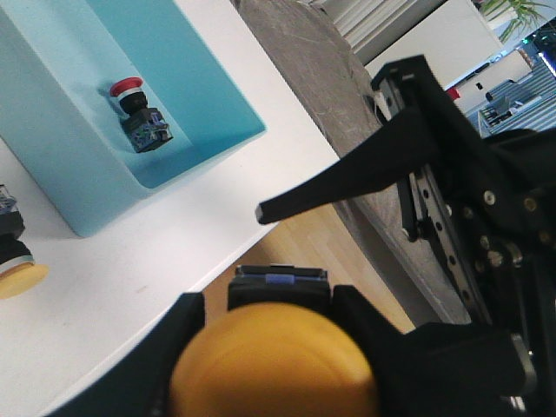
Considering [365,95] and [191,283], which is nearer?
[191,283]

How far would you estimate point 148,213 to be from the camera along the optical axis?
0.45 m

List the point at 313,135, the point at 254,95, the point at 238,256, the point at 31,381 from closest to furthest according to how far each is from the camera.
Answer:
the point at 31,381, the point at 238,256, the point at 254,95, the point at 313,135

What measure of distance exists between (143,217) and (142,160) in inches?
2.96

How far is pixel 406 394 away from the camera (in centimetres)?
6.4

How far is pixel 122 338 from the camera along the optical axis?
0.35 m

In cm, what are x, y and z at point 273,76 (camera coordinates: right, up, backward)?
(-1.1, 23.9, -90.5)

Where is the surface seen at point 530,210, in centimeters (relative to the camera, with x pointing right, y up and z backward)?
(8.9, -0.8, -15.2)

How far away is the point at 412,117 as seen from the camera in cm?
16.5

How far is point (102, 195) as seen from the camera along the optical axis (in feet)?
1.10

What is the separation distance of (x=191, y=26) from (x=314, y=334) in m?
0.50

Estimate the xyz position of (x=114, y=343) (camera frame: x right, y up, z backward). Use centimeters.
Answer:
(-13.3, -12.5, -34.7)

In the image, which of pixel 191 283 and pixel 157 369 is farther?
pixel 191 283

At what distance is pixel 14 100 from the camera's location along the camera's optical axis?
13.44 inches

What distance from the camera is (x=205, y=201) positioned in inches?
20.50

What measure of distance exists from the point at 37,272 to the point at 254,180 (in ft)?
1.19

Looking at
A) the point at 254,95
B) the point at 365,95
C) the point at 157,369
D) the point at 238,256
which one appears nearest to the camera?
the point at 157,369

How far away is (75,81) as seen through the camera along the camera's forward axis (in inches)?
18.21

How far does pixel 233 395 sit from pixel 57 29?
0.52 m

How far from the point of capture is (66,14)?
19.86 inches

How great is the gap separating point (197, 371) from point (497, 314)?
0.13 meters

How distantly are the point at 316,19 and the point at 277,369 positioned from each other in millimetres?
1704

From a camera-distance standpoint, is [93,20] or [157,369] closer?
[157,369]
